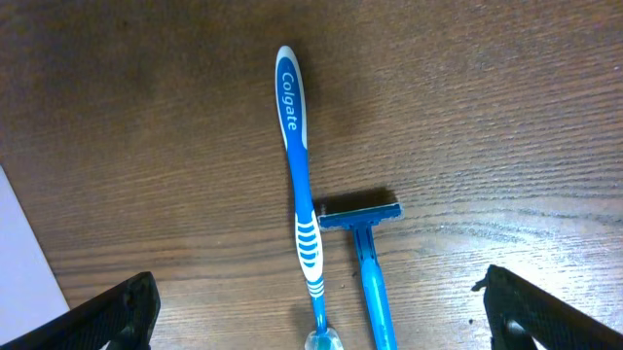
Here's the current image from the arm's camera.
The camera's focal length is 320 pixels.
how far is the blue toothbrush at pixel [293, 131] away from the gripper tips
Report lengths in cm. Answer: About 7.7 cm
